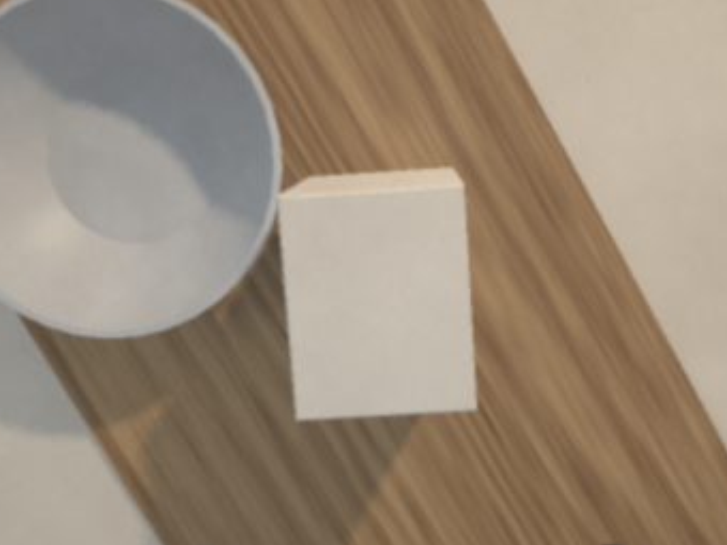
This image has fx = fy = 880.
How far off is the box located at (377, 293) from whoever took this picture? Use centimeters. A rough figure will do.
28 cm
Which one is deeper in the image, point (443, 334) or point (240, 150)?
point (240, 150)
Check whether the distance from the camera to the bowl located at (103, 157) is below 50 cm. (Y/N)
Y
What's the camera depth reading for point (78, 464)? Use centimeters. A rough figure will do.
40 cm
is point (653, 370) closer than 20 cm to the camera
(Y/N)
N
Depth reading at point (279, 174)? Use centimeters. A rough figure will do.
32 cm
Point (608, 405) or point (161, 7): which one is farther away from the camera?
point (608, 405)
